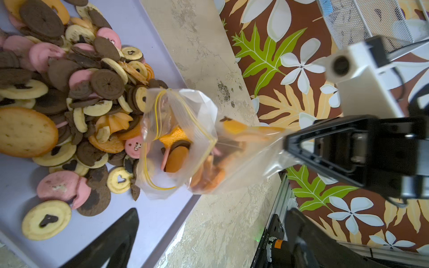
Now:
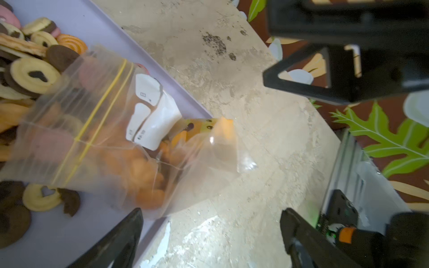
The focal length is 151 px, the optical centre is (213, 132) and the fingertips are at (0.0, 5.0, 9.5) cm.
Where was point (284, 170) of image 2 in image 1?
[250, 194]
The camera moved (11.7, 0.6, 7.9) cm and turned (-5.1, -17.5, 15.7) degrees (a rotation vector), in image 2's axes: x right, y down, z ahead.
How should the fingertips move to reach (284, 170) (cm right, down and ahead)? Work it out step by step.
Match in image 1: (250, 194)
Lens distortion: small
With the camera's turn undone = (250, 194) rotated by (5.1, 17.5, -15.7) degrees = (318, 167)
Shift in x = 318 − 284 = 34 px
Pixels from centre = 318 − 213 = 105 px
Depth = (focal length × move right − pixels from centre × move ahead) ÷ shift = (151 × 11.7 − 105 × 7.9) ÷ 34 = (1766.7 − 829.5) ÷ 34 = 937.2 ÷ 34 = 27.6 cm
Right of the camera ≈ 13.0 cm
Down from the camera ≈ 6.6 cm
From the fingertips = (right, down, depth) − fingertips = (13.0, 6.6, 27.6) − (0.0, 5.0, 9.5) = (13.0, 1.6, 18.1) cm
Between the fingers? no
